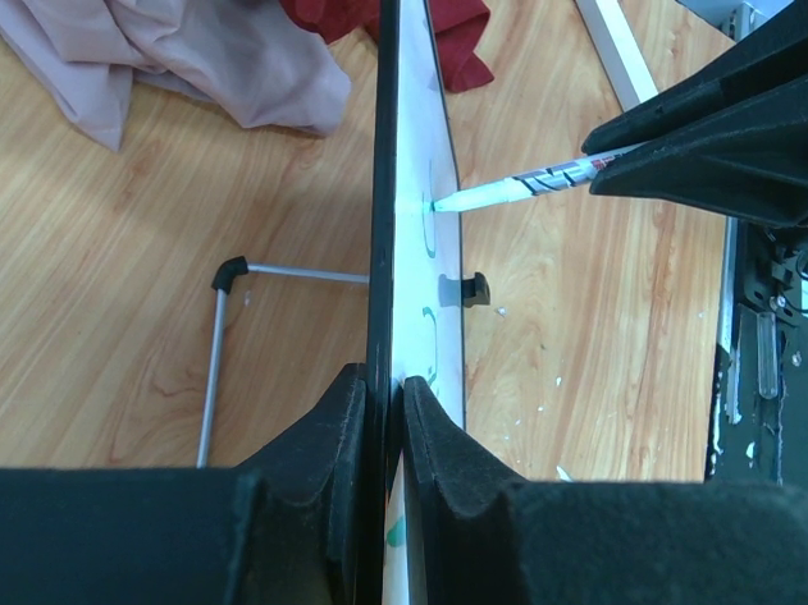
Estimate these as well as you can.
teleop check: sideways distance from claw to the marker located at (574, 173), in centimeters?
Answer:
right by 6.9 centimeters
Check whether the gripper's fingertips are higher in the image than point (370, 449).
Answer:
yes
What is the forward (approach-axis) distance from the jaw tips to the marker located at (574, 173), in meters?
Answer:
0.092 meters
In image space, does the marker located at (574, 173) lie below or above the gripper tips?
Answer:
above
